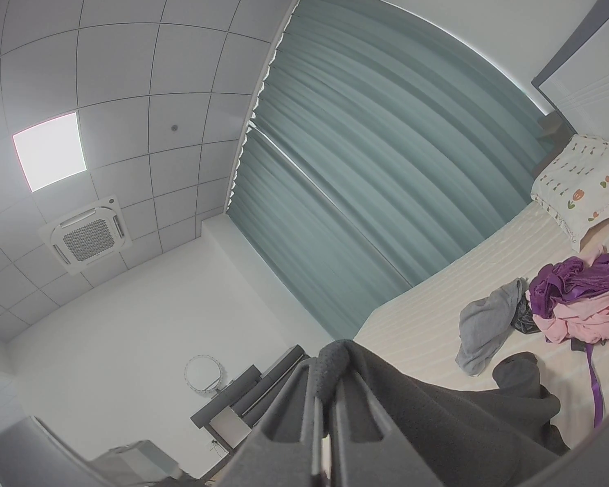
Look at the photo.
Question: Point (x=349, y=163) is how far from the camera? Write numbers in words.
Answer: One hundred seventy-eight centimetres

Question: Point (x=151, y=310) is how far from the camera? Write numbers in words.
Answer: Two hundred fifty-four centimetres

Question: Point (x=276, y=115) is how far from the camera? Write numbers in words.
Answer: Two hundred seven centimetres

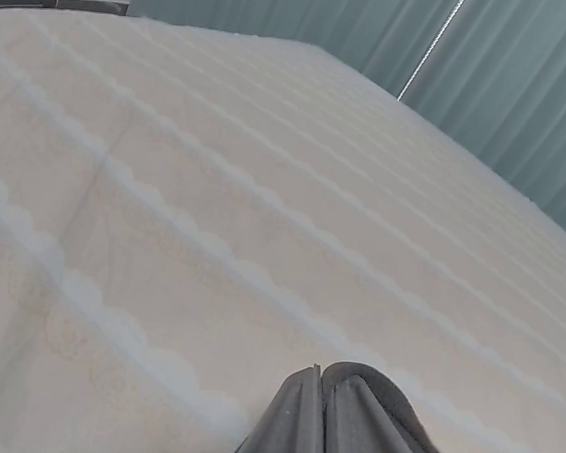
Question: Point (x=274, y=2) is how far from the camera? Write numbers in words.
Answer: One hundred thirty-one centimetres

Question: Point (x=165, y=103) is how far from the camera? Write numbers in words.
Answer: Thirty centimetres

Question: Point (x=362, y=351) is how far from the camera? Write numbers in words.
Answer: Nineteen centimetres

